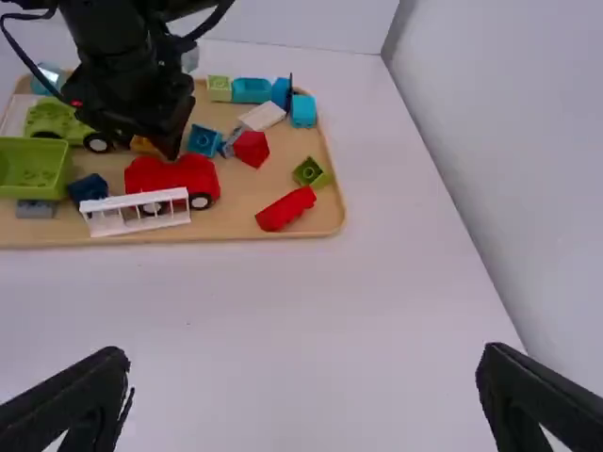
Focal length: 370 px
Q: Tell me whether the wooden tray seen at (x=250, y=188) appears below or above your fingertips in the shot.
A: above
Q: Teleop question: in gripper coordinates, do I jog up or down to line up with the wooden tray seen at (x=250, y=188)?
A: down
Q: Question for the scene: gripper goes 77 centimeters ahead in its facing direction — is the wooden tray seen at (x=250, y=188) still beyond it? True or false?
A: false
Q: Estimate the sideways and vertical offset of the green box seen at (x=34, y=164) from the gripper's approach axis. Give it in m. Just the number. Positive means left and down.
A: [+0.274, +0.028]
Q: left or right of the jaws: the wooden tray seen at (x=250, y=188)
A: left
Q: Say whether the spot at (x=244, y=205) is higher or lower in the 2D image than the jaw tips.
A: higher
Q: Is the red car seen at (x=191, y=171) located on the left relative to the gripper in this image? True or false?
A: true
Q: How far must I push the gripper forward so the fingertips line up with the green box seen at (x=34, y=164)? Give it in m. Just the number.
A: 0.291
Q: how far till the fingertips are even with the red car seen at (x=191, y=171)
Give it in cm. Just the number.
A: 31.7
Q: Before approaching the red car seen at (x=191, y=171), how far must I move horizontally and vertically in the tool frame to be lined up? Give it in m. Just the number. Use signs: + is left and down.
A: [+0.122, +0.045]
